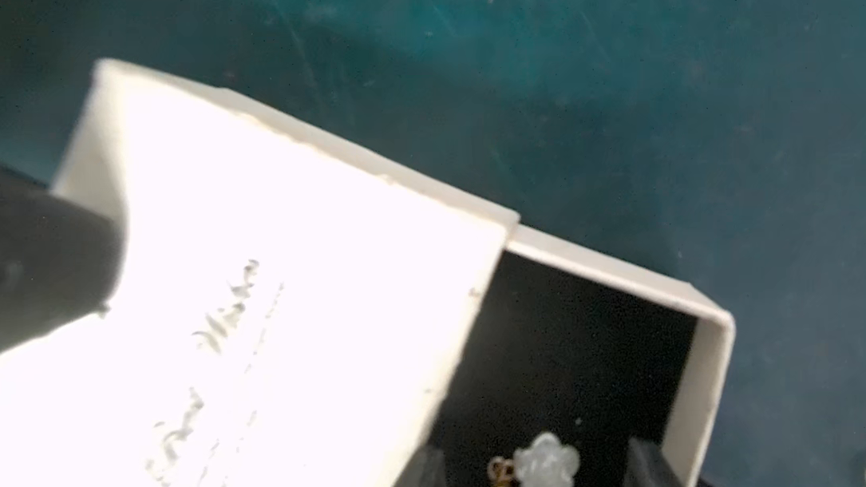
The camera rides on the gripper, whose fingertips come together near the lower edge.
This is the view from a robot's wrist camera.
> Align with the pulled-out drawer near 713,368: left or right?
right
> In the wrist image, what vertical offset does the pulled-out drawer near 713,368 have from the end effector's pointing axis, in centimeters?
up 1.0
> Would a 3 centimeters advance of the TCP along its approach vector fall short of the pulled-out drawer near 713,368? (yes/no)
No.
